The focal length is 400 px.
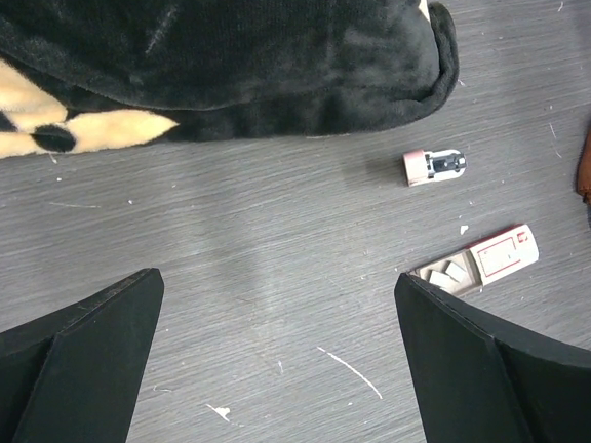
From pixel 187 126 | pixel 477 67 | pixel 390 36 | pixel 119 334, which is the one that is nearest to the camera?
pixel 119 334

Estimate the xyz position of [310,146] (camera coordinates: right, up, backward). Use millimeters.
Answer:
(13, 67, -362)

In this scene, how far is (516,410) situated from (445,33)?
1.059ft

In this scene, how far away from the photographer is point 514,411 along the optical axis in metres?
0.075

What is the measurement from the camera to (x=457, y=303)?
110mm

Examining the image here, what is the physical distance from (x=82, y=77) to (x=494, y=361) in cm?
23.9

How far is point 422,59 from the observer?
0.303 metres

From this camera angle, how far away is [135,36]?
0.696 ft

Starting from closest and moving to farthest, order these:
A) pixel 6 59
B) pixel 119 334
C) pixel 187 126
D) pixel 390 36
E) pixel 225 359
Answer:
pixel 119 334, pixel 6 59, pixel 390 36, pixel 187 126, pixel 225 359

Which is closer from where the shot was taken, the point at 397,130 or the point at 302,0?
the point at 302,0

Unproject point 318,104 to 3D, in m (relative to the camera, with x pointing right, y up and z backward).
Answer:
(0.018, 0.091, -0.316)

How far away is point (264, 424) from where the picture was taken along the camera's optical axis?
0.335 metres

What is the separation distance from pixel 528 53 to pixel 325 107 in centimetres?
26.4

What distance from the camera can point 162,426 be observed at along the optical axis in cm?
31.5

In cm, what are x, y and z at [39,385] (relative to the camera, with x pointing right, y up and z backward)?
(-4.8, -3.0, -7.2)

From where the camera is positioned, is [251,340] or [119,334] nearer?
[119,334]

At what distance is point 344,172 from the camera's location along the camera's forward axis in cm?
36.9

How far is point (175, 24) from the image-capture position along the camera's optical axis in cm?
21.3

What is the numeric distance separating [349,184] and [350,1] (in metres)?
0.161

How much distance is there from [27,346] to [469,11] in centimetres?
47.4

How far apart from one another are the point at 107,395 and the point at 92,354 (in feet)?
0.051

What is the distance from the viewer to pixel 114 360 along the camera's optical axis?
4.14 inches

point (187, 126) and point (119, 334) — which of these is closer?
point (119, 334)
